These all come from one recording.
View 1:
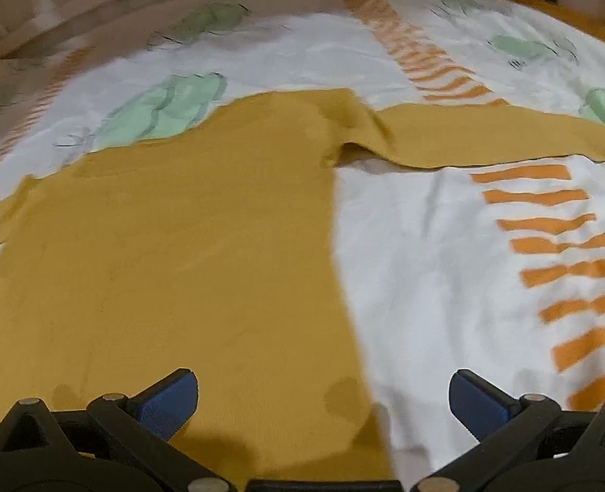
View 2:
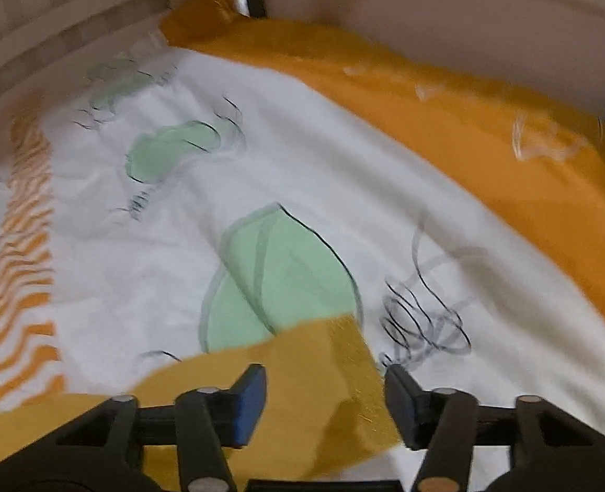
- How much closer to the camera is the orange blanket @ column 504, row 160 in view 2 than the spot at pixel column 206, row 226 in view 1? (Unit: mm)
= 76
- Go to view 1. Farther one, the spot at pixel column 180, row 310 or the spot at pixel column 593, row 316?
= spot at pixel column 180, row 310
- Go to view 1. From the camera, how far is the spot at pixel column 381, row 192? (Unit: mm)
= 304
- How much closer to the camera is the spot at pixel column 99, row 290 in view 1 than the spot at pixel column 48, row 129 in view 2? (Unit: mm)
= 281
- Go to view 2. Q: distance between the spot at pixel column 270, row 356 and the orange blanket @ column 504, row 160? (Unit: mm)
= 192
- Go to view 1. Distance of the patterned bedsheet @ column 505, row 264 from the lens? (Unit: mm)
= 228
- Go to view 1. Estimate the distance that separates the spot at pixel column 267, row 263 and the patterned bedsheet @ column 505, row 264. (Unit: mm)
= 158
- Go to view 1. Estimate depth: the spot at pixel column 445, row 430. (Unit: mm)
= 165
